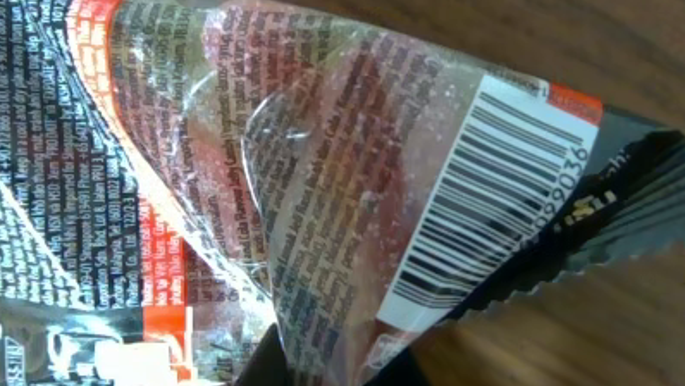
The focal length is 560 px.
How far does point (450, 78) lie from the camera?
6.6 centimetres

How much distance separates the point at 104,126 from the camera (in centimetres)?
8.7

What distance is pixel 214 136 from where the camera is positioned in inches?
3.16

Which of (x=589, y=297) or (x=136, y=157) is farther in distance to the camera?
(x=589, y=297)

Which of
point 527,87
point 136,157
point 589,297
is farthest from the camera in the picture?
point 589,297

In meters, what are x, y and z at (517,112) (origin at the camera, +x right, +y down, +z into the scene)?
(0.021, -0.009, 0.066)

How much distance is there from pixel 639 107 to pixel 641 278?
0.032m

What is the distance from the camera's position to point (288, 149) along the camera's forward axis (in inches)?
2.95

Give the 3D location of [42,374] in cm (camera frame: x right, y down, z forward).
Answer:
(-5.6, 3.4, 10.5)

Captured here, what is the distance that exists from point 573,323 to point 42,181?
99 mm

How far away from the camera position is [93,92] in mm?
85

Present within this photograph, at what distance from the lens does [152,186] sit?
8.8 centimetres

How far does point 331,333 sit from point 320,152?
24 mm

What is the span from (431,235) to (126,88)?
0.164 ft

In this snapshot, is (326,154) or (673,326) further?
(673,326)

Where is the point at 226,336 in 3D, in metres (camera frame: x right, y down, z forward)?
(-0.020, 0.024, 0.096)

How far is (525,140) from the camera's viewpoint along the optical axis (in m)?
0.066

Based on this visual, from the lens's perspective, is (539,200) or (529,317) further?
(529,317)

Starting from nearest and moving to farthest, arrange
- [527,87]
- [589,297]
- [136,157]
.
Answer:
[527,87] → [136,157] → [589,297]

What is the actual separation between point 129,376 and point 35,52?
5.9 centimetres

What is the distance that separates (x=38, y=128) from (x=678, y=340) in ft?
0.398

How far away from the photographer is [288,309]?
7.7 centimetres

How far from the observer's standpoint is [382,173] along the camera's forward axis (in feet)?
0.230
